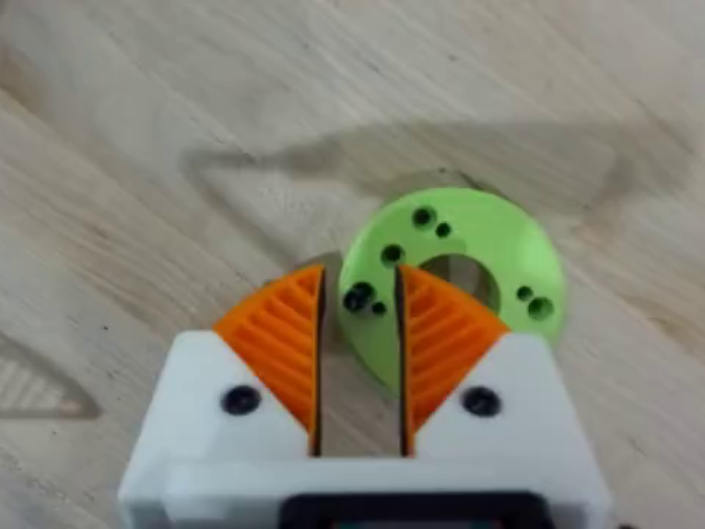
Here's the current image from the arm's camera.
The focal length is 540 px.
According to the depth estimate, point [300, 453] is 0.123 metres from the camera.
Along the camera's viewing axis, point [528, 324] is 0.211 metres out.
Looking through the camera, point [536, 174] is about 0.224 metres away.
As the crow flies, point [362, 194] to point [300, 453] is 0.128 metres.
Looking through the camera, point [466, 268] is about 0.229 metres away.
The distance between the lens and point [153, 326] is 0.238 metres.
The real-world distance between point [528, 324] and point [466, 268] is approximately 0.035 metres.
